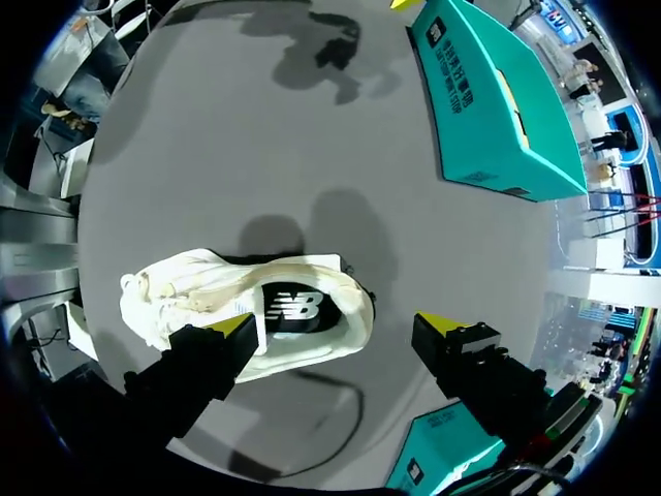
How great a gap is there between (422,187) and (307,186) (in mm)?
152

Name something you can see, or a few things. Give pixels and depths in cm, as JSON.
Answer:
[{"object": "dark insole", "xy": [291, 306], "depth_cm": 20.1}, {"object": "shoe", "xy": [207, 300], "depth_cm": 13.7}]

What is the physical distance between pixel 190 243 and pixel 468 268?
0.380m

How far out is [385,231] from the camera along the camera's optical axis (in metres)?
0.260

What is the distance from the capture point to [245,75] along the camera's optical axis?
0.770ft

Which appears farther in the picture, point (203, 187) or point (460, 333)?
point (203, 187)

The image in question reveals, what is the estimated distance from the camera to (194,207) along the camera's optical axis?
0.738 ft

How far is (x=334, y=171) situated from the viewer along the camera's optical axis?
252 millimetres

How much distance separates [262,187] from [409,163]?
0.623 feet

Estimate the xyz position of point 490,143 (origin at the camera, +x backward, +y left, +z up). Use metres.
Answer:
(-0.179, -0.173, 0.105)

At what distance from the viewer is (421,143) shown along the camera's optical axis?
0.894ft

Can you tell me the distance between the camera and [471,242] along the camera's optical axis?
282 mm

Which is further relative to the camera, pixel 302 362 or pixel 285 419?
pixel 285 419

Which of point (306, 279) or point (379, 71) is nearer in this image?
point (306, 279)

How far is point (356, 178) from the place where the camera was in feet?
0.841

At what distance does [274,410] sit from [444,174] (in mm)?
415

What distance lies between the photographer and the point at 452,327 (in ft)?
0.259

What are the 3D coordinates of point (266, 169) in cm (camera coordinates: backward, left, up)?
(-24.0, 7.7, 8.1)
